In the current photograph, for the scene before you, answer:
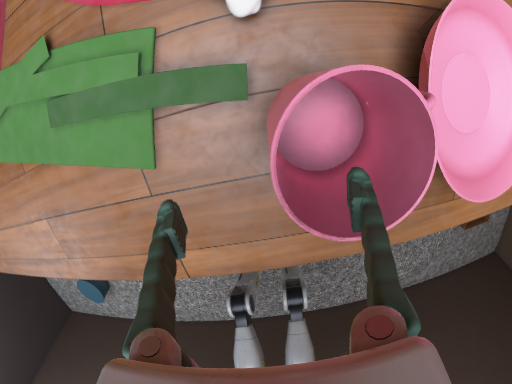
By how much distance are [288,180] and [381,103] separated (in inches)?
5.52

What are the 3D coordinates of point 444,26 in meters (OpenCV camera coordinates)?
(0.282, -0.247, 0.215)

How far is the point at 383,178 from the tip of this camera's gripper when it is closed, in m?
0.16

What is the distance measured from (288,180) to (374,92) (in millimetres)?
140

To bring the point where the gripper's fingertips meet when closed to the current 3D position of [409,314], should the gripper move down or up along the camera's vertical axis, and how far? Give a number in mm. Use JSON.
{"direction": "down", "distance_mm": 33}

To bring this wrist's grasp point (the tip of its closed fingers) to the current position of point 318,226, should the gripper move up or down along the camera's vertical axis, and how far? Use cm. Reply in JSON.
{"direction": "down", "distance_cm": 2.4}

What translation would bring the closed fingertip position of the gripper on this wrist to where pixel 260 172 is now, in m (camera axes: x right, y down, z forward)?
(0.002, -0.037, 0.182)

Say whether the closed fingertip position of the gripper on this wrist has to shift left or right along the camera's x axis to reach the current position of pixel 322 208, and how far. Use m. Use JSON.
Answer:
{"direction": "right", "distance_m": 0.065}

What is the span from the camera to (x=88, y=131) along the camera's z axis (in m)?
0.32

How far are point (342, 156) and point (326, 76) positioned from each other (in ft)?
0.70

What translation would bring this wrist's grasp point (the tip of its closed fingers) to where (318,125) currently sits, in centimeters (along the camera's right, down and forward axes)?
(8.3, -10.1, 14.3)

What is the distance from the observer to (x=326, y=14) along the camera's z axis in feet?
0.83

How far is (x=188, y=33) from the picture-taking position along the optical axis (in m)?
0.27

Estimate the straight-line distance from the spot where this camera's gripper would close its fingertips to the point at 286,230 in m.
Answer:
0.24

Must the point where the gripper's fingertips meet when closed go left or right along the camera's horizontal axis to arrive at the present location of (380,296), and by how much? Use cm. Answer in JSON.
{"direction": "right", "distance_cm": 3.9}

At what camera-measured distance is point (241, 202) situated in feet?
1.25

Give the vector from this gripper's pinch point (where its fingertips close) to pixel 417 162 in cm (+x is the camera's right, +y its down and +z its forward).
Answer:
(15.1, -3.6, 1.7)

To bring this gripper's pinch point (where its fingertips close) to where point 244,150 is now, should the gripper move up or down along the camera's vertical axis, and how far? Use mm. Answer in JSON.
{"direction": "up", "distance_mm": 68}

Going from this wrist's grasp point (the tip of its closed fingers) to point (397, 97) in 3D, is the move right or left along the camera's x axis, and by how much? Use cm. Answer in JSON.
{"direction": "right", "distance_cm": 12.6}

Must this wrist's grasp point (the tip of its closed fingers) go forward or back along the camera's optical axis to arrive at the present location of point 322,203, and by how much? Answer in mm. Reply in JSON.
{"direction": "forward", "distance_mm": 81}
